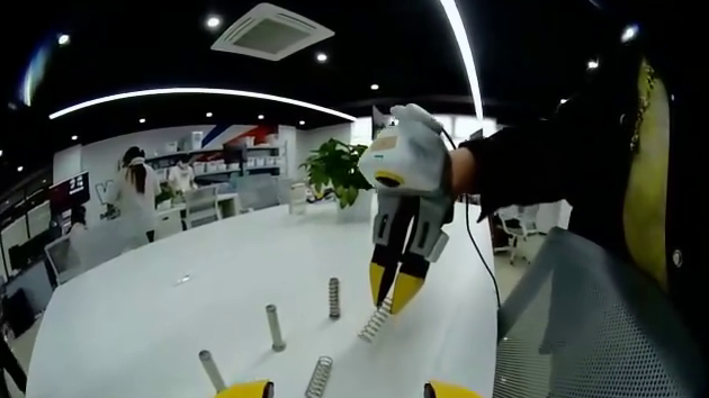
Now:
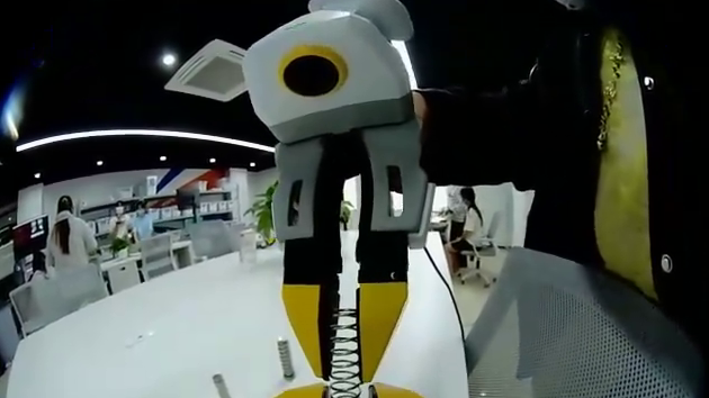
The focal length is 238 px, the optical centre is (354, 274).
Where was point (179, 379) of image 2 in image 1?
[226, 314]
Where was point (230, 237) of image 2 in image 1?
[277, 191]
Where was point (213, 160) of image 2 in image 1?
[261, 116]
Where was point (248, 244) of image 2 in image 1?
[297, 197]
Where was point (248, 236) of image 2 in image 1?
[298, 190]
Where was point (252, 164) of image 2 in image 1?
[302, 122]
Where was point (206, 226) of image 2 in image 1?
[253, 180]
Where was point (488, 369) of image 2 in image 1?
[517, 338]
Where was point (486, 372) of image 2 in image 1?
[515, 341]
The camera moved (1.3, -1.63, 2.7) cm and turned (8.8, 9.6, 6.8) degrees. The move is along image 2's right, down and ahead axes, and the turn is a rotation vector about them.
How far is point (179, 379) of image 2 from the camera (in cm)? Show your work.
In image 1: (226, 314)
Lens distortion: too large to triangulate
Depth ≈ 24.6 cm
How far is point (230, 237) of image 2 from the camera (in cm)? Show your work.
In image 1: (277, 191)
Lens distortion: too large to triangulate
Depth ≈ 270.9 cm
